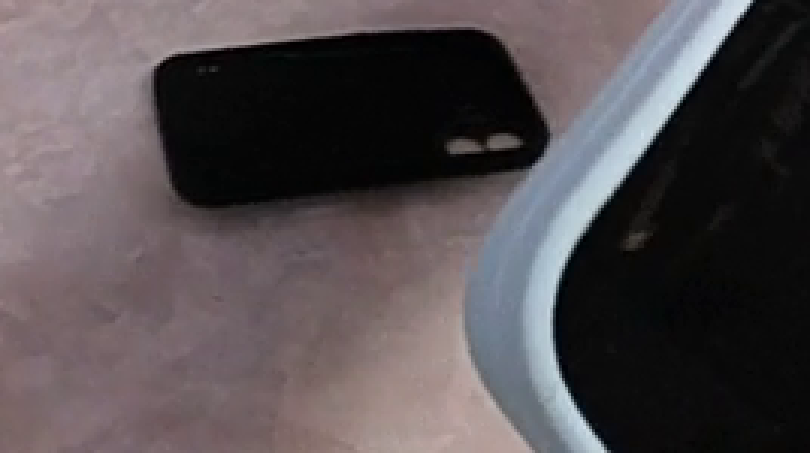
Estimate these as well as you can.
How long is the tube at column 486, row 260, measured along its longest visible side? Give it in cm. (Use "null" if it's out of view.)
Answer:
null
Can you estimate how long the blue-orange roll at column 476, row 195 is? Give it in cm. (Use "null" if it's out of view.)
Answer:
null
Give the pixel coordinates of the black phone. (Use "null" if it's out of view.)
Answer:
column 349, row 110
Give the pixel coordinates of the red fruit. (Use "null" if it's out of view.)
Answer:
null
